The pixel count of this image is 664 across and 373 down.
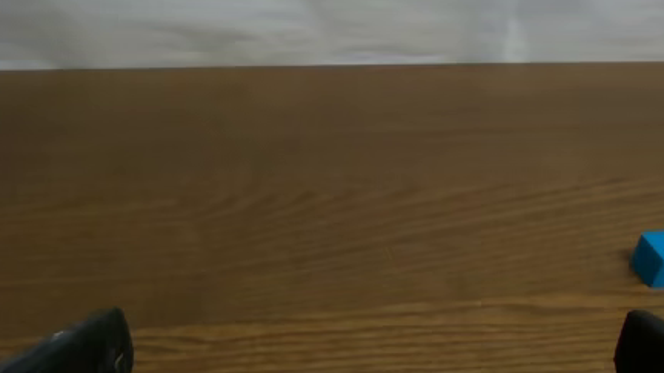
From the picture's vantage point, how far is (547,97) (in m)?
0.542

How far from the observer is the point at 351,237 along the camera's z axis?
0.362m

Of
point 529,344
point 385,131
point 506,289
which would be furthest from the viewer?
point 385,131

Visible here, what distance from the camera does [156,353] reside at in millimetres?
289

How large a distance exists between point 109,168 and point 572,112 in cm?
45.7

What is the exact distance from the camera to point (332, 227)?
37.1 centimetres

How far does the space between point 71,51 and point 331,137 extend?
0.342m

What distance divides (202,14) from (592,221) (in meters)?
0.465

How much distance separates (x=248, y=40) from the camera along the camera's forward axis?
0.599m

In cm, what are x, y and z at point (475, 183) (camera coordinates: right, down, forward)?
(12.1, -0.3, 41.0)

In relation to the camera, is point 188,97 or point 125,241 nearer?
point 125,241

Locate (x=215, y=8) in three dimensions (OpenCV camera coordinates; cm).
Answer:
(-13.2, -20.6, 57.3)

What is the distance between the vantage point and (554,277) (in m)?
0.325

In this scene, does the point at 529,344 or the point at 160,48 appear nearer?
the point at 529,344

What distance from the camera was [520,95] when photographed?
0.546 m

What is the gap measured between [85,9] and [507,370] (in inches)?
22.02

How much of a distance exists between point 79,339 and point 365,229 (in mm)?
286

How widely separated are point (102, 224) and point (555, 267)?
32.2 centimetres

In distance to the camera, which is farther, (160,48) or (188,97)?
(160,48)

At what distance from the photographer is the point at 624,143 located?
45.9 cm

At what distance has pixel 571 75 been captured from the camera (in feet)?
1.939

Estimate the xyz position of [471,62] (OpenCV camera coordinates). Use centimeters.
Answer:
(18.1, -16.2, 62.6)

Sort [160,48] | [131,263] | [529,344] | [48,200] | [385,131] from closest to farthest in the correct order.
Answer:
[529,344]
[131,263]
[48,200]
[385,131]
[160,48]
